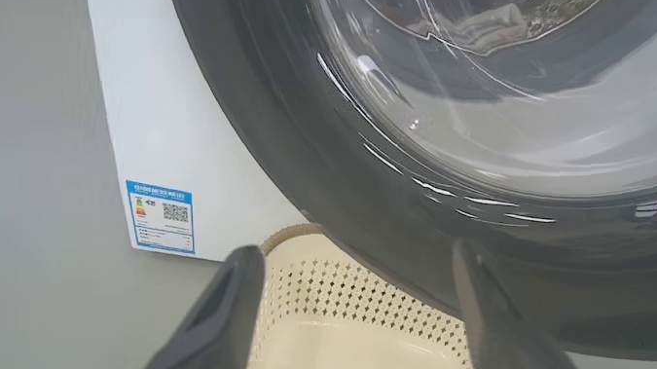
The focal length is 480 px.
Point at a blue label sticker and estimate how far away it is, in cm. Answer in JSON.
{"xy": [161, 216], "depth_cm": 50.5}
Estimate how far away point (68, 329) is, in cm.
48.1
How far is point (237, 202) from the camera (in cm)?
48.7
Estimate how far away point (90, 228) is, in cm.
56.9
